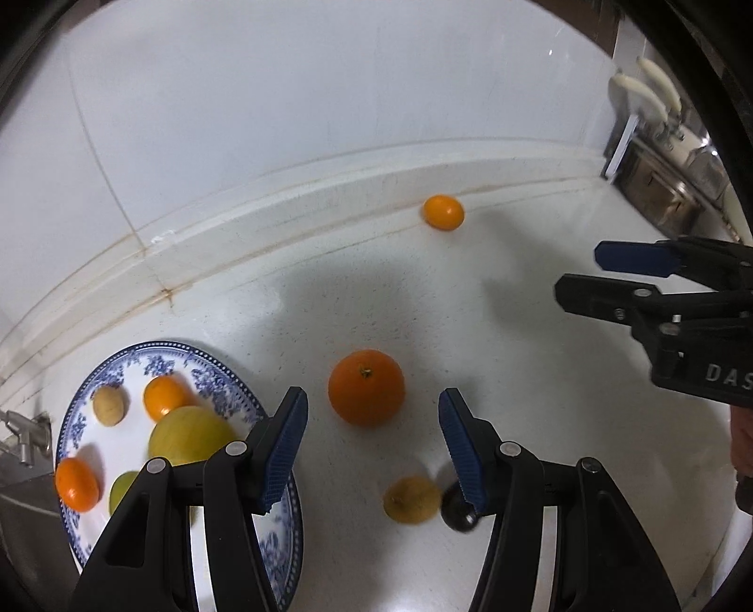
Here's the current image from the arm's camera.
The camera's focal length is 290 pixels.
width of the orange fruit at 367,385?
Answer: roughly 3.9 centimeters
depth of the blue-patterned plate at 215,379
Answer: 15.4 centimeters, roughly.
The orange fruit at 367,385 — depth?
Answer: 13.6 centimeters from the camera.
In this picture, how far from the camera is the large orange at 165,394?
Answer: 13.2 centimeters from the camera.
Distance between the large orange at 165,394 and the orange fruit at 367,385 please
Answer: Around 11.8 centimeters, point to point.
